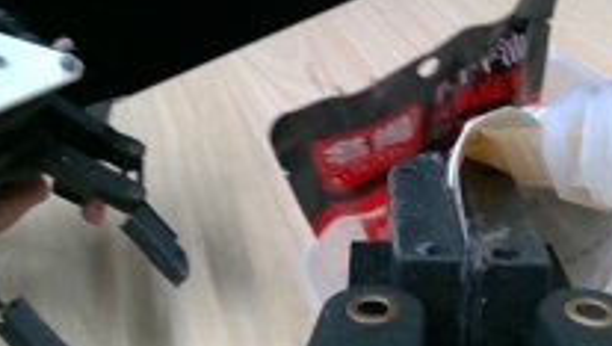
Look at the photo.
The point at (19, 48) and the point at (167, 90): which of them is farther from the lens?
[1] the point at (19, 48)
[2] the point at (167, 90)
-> 2
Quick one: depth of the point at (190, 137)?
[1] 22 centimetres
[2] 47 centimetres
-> 2
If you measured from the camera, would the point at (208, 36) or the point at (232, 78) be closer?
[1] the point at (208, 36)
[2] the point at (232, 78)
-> 2
